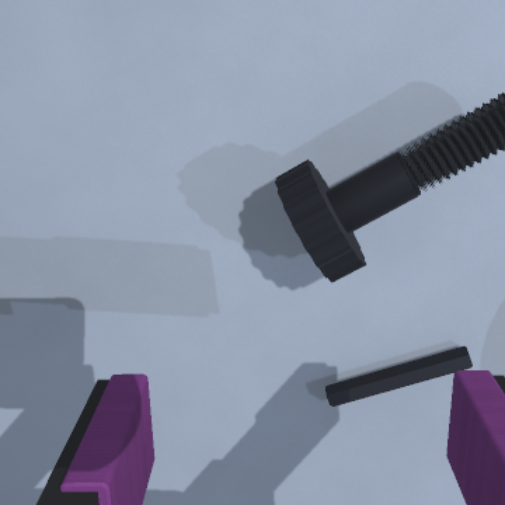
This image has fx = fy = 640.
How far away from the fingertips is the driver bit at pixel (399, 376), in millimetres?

about 79 millimetres

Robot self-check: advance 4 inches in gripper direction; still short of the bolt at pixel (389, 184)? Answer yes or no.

no

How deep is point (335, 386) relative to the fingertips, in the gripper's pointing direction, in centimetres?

about 6.9 centimetres

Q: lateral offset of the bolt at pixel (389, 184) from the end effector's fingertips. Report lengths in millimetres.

28 millimetres right

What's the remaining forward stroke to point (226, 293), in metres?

about 0.082 metres

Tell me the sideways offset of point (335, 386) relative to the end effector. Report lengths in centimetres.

1.6 centimetres right

